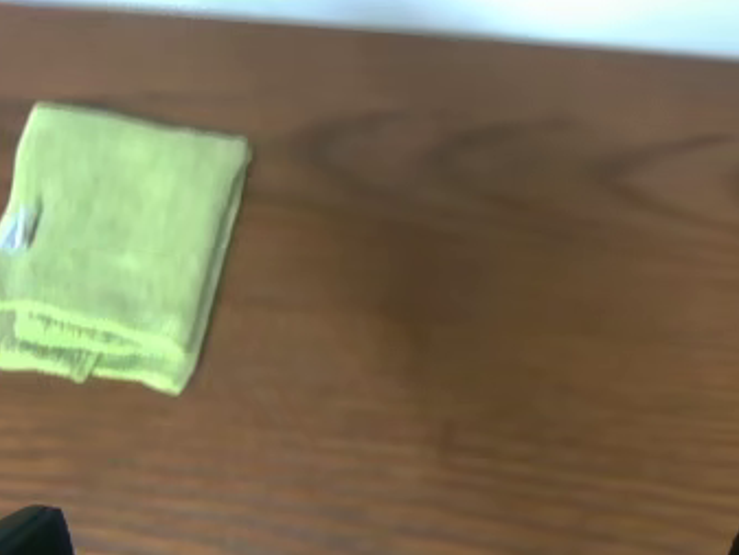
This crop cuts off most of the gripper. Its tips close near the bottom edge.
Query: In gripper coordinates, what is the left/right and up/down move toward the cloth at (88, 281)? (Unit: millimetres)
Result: It's 161 mm to the left and 88 mm down.
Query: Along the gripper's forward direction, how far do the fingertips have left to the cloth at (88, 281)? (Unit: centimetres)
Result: Still 27.0 cm.
